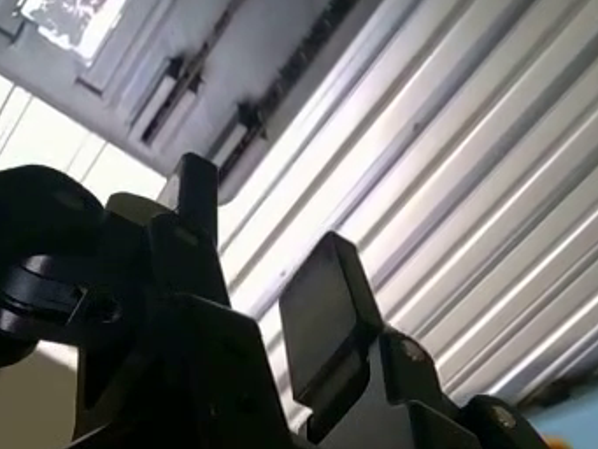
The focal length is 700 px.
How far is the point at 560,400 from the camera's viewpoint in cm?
38.7

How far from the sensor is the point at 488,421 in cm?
11.1

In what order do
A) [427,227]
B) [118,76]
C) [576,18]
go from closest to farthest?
[118,76]
[576,18]
[427,227]

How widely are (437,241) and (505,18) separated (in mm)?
110

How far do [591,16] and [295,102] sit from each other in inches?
5.20

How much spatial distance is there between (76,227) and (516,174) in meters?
0.281

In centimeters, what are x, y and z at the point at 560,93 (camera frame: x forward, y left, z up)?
(32.7, -11.7, 5.9)

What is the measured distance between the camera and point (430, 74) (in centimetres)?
31.9

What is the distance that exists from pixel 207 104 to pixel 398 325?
0.159 metres

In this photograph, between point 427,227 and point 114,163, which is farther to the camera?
point 427,227

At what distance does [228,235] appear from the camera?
0.348m

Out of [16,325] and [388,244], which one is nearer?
[16,325]

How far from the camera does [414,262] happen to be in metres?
0.362

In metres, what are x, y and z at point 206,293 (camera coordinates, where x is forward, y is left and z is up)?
(0.103, 0.014, -0.010)

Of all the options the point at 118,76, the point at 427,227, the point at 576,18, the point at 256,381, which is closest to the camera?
the point at 256,381

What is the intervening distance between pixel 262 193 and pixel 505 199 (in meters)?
0.119

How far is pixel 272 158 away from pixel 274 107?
0.097 feet

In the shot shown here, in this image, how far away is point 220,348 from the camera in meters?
0.086

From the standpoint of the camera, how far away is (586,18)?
0.313 metres

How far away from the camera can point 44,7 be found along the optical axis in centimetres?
27.4

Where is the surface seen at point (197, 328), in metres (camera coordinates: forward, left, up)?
(0.087, 0.013, -0.013)

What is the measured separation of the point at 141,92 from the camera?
29.9 cm

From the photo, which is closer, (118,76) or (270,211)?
(118,76)
